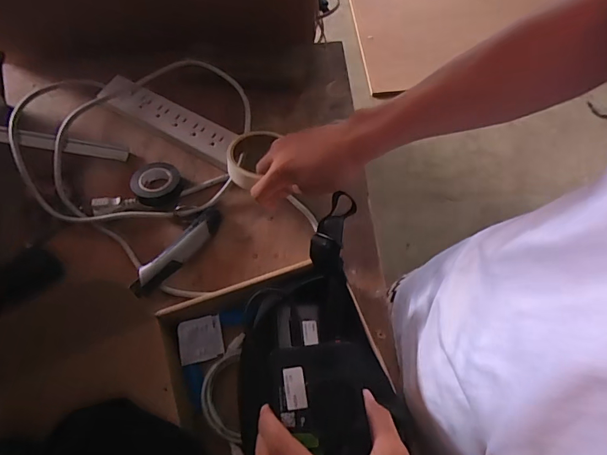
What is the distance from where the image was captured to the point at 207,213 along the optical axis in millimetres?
551

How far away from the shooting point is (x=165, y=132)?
0.60 metres

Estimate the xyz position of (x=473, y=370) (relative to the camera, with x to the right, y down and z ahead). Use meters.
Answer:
(0.134, 0.113, 0.328)

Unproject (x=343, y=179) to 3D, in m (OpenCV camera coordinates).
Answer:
(0.045, -0.053, 0.459)

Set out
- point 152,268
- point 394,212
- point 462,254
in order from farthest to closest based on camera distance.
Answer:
point 394,212 > point 152,268 > point 462,254

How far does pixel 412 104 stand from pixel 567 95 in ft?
0.45

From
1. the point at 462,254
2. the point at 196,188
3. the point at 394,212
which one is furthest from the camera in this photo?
the point at 394,212

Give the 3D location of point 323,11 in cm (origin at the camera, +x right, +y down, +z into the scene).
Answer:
(4.7, -51.9, 100.4)

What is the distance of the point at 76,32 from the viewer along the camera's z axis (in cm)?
67.3

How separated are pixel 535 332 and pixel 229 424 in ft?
1.07

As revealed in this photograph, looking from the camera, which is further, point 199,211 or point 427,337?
point 199,211

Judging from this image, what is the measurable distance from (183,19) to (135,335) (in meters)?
0.48

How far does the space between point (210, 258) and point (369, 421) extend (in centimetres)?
29.5

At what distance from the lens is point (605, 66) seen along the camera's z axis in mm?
356

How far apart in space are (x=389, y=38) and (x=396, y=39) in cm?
3.3

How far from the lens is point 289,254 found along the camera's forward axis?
1.802 feet

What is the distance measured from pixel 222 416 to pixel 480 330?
286 mm

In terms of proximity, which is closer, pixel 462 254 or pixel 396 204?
pixel 462 254

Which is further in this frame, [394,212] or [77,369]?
[394,212]

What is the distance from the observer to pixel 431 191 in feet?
4.92

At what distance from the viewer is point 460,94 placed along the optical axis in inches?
15.55

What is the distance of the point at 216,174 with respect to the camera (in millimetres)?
585

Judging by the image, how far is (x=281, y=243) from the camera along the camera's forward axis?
554 mm
